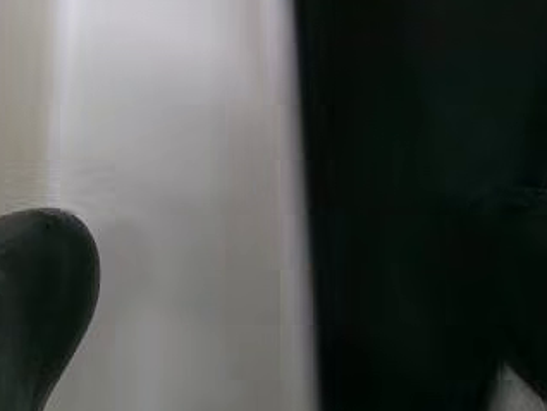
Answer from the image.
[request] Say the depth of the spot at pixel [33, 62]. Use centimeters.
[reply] Around 13.8 centimeters.
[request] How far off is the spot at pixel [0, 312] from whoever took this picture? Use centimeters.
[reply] About 6.9 centimeters from the camera.
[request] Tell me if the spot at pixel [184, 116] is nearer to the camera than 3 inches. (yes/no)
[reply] No.
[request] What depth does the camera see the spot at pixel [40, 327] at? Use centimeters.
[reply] The depth is 8.1 centimeters.
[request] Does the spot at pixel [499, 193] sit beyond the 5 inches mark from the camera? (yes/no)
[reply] No.
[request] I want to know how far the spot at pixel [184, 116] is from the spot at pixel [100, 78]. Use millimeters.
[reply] Estimated: 20 millimeters.
